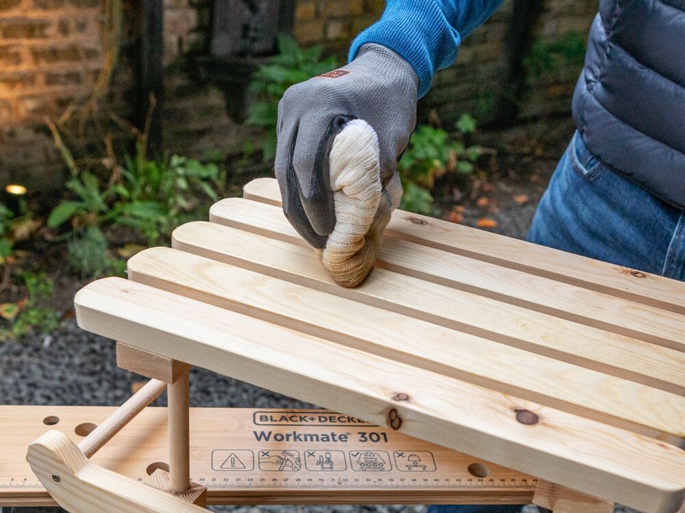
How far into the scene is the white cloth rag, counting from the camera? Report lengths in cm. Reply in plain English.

I'd say 83.2 cm.

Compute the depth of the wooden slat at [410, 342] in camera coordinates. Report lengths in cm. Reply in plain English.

That's 80.4 cm.

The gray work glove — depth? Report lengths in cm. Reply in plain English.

Estimated at 81.6 cm.

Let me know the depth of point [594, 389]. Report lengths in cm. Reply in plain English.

Somewhere near 77.6 cm.

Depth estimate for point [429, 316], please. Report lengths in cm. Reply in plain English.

Approximately 84.1 cm.

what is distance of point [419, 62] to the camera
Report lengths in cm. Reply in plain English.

Roughly 90.4 cm from the viewpoint.

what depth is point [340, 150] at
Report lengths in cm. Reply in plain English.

Depth: 81.2 cm.

